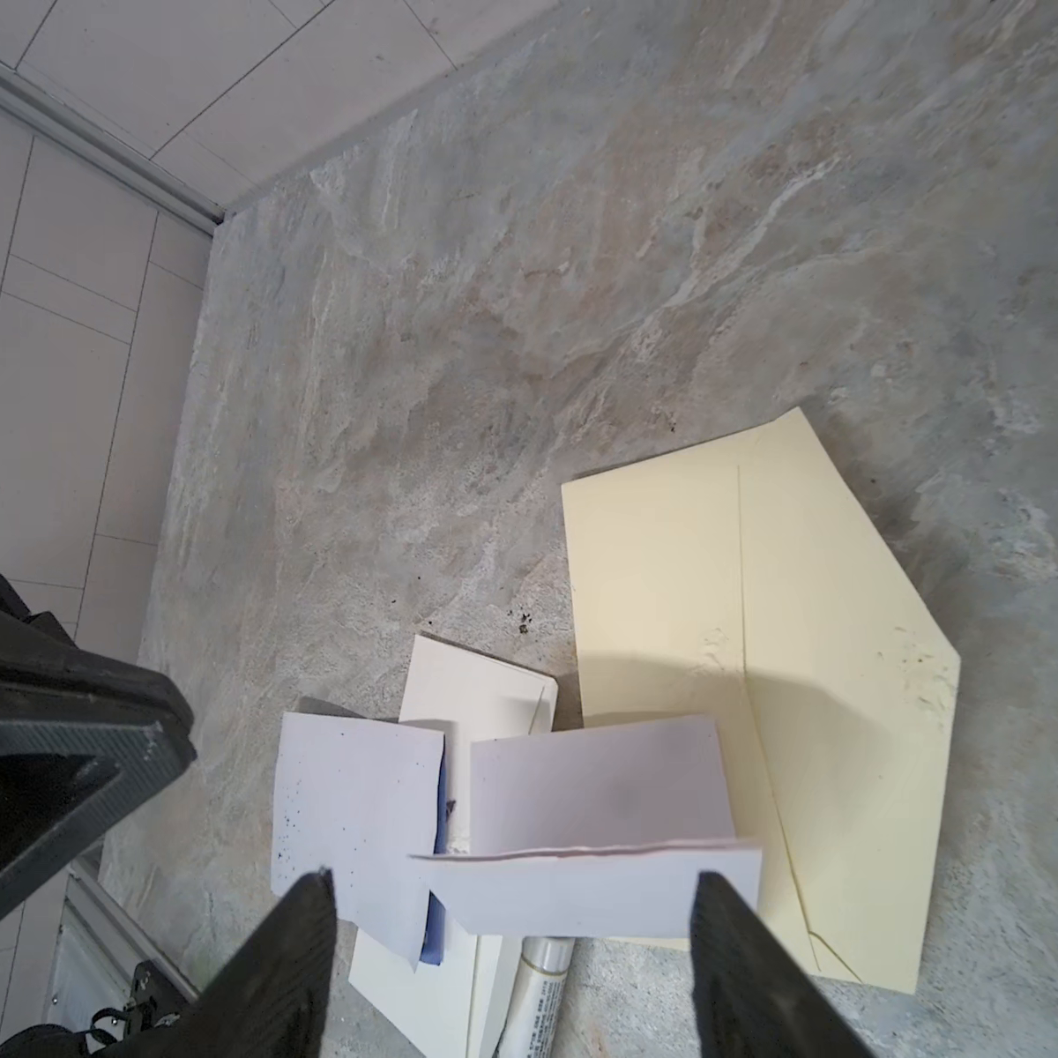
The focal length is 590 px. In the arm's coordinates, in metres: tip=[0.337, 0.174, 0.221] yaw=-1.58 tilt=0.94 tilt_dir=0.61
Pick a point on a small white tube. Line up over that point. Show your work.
Small white tube: at (531, 1019)
Going straight down, the gripper lands at: (789, 796)
Offset right in the picture ≈ -0.124 m
Offset up in the picture ≈ -0.101 m
Picture right, in the arm's axes = (cos(yaw), sin(yaw)) = (cos(-1.58), sin(-1.58)) = (-0.009, -1.000)
Picture up, in the arm's axes = (-sin(yaw), cos(yaw)) = (1.000, -0.009)
Move = offset right · picture right + offset up · picture up = -0.124 · (-0.009, -1.000) + (-0.101) · (1.000, -0.009) = (-0.100, 0.125) m
New position = tip + move = (0.337, 0.174) + (-0.100, 0.125) = (0.237, 0.299) m
Length of the move = √((-0.100)² + 0.125²) = 0.160 m
Lined up before moving (within 0.02 m)? 0.160 ≥ 0.02, so no
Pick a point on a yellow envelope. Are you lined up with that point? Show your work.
Yellow envelope: at (754, 614)
Going straight down, the gripper lands at: (789, 796)
Offset right in the picture ≈ -0.006 m
Offset up in the picture ≈ 0.073 m
Picture right, in the arm's axes = (cos(yaw), sin(yaw)) = (cos(-1.58), sin(-1.58)) = (-0.009, -1.000)
Picture up, in the arm's axes = (-sin(yaw), cos(yaw)) = (1.000, -0.009)
Move = offset right · picture right + offset up · picture up = -0.006 · (-0.009, -1.000) + 0.073 · (1.000, -0.009) = (0.073, 0.005) m
New position = tip + move = (0.337, 0.174) + (0.073, 0.005) = (0.410, 0.179) m
Length of the move = √(0.073² + 0.005²) = 0.073 m
Lined up (within 0.02 m)? 0.073 ≥ 0.02, so no
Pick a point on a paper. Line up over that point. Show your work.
Paper: at (354, 769)
Going straight down, the gripper lands at: (789, 796)
Offset right in the picture ≈ -0.277 m
Offset up in the picture ≈ 0.002 m
Picture right, in the arm's axes = (cos(yaw), sin(yaw)) = (cos(-1.58), sin(-1.58)) = (-0.009, -1.000)
Picture up, in the arm's axes = (-sin(yaw), cos(yaw)) = (1.000, -0.009)
Move = offset right · picture right + offset up · picture up = -0.277 · (-0.009, -1.000) + 0.002 · (1.000, -0.009) = (0.004, 0.277) m
New position = tip + move = (0.337, 0.174) + (0.004, 0.277) = (0.341, 0.451) m
Length of the move = √(0.004² + 0.277²) = 0.277 m
Lined up before moving (within 0.02 m)? 0.277 ≥ 0.02, so no
